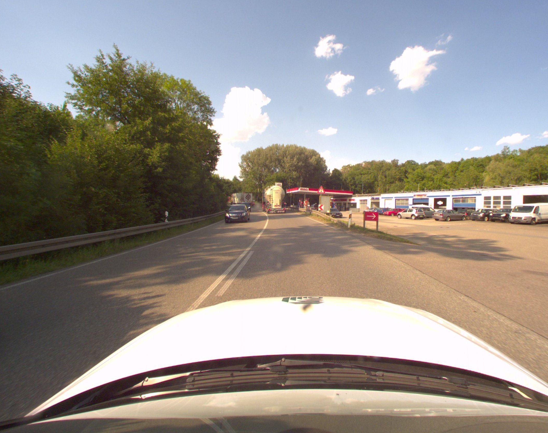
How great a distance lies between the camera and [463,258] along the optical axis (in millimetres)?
7256

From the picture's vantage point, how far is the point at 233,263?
22.0ft

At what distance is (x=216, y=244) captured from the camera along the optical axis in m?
10.1

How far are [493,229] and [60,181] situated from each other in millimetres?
27623

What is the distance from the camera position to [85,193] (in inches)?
431

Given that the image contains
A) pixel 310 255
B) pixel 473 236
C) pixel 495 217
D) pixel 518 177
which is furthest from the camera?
pixel 518 177

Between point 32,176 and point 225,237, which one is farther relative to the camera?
point 225,237

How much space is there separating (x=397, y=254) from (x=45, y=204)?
10443mm

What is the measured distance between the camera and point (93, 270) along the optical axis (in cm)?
658

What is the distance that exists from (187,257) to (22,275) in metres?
4.24

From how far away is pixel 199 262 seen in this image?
6.97 meters

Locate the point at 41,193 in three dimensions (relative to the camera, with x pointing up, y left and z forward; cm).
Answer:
(79, 754, 902)

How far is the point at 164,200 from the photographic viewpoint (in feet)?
65.6

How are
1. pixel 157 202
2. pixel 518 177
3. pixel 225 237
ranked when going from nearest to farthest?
pixel 225 237 < pixel 157 202 < pixel 518 177

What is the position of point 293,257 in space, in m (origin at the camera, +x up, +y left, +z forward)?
(-1.14, -0.60, 7.21)

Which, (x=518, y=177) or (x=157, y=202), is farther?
(x=518, y=177)

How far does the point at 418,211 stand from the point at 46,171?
36.0 metres

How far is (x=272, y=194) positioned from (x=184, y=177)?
14.1 metres

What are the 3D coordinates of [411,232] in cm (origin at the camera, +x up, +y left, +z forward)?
(-121, -1073, 1860)

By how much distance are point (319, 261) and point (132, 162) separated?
35.1 feet

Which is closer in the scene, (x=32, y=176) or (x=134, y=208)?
(x=32, y=176)

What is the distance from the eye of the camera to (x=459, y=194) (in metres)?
35.8

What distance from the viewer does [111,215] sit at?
11.8 metres
